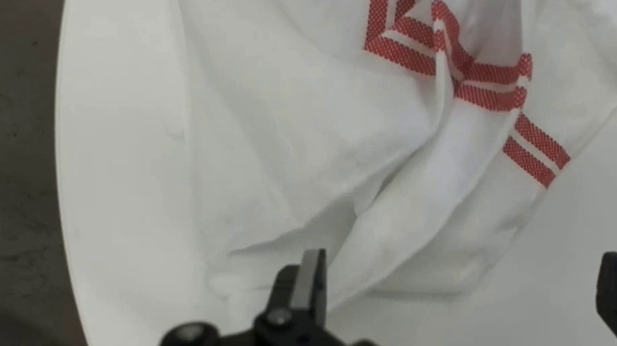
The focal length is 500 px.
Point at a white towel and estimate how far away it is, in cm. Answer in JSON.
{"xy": [374, 156], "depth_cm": 21.6}
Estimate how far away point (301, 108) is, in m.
0.23
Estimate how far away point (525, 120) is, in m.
0.28
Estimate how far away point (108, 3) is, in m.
0.25
